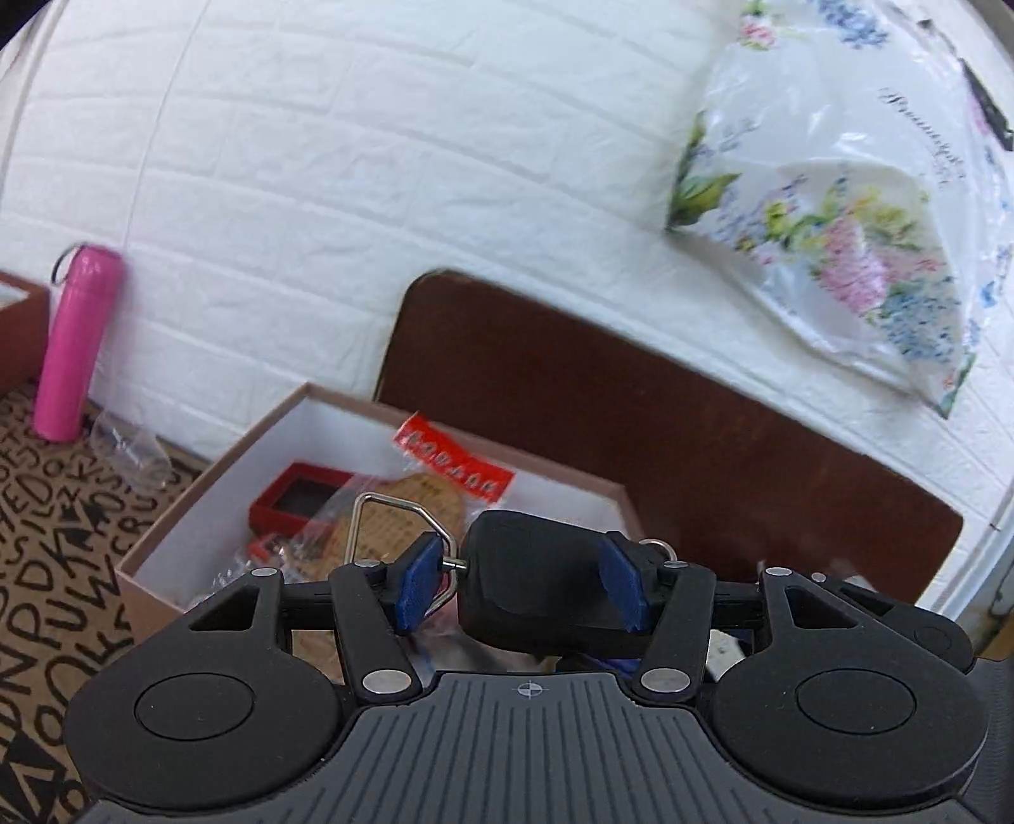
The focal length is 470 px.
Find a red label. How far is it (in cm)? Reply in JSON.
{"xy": [454, 466], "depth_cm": 37.8}
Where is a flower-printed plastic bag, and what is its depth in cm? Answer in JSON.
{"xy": [837, 241], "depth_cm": 32.6}
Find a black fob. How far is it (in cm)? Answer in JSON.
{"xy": [533, 584], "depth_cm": 13.8}
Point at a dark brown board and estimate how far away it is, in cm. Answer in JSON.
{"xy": [634, 431], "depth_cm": 41.4}
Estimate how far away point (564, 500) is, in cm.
42.5
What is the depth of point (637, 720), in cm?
5.2
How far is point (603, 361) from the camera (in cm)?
38.9
